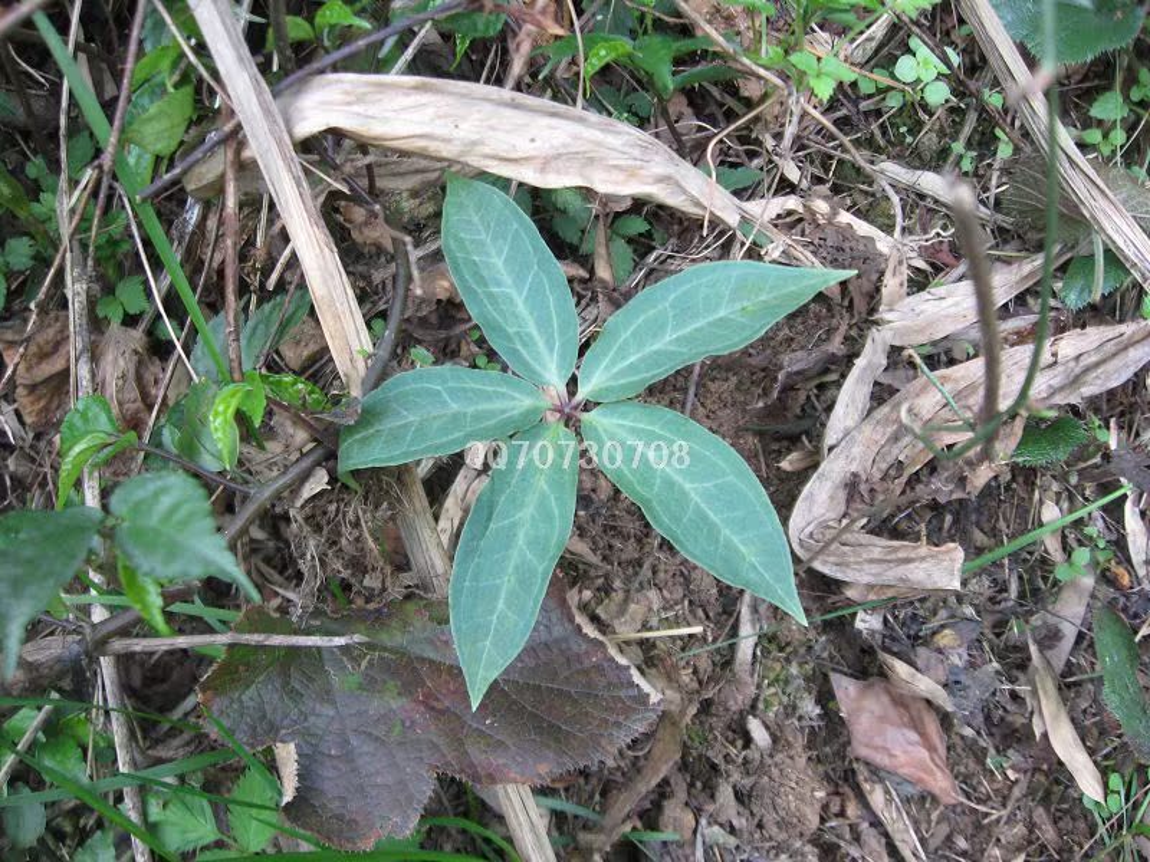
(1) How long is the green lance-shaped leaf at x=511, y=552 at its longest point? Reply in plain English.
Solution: 3.1 in, roughly.
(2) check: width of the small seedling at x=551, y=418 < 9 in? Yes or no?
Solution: Yes.
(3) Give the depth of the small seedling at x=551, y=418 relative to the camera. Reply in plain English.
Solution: Around 13.5 in.
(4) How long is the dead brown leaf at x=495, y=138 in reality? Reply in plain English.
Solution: Estimated 7.1 in.
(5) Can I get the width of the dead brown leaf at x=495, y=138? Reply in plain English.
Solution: Approximately 1.0 in.
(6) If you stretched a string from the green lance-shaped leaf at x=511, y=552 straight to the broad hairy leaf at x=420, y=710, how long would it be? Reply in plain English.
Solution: Looks like 2.9 in.
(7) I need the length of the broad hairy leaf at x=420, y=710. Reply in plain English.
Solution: Around 5.1 in long.
